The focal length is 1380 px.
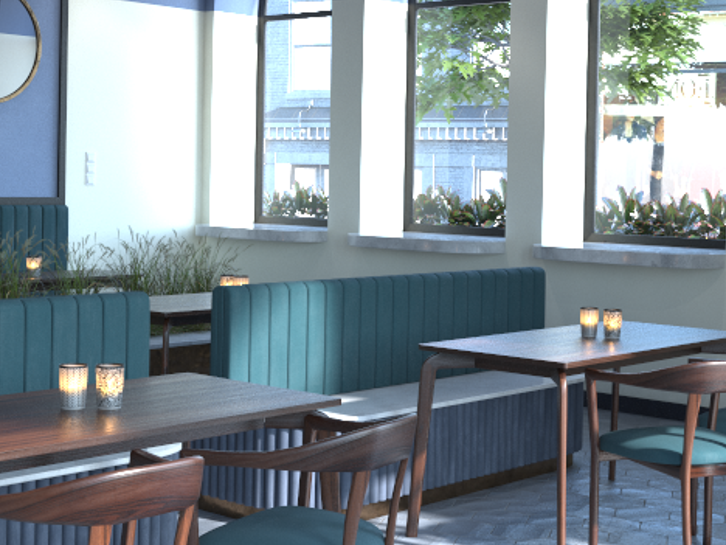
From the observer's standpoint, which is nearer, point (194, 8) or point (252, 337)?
point (252, 337)

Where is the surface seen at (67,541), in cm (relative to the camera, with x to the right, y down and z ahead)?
(-96, 87, 456)

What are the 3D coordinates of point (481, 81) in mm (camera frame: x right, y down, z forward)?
(841, -1352, 9667)

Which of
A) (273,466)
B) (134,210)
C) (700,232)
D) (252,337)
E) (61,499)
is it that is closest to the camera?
(61,499)

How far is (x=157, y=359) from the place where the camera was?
24.9ft

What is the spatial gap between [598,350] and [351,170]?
15.7 ft

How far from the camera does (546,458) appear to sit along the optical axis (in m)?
6.55

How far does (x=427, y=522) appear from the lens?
567 cm

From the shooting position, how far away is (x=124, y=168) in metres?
10.4

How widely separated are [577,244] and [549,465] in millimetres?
2371

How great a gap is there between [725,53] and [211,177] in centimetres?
431

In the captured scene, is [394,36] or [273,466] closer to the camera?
[273,466]

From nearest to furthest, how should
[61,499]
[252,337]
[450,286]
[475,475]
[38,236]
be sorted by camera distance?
[61,499]
[252,337]
[475,475]
[450,286]
[38,236]

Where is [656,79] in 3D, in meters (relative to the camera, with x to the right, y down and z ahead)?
(1.88, -1.23, 8.71)

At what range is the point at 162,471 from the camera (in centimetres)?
296

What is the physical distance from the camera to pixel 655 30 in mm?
8697

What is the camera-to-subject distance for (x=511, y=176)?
29.2 ft

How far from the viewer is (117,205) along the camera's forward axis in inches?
409

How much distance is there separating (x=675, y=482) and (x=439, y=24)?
4.50 metres

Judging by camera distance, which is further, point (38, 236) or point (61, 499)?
point (38, 236)

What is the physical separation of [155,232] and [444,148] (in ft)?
7.82

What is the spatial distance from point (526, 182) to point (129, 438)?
5652mm

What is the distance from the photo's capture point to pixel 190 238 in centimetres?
1093
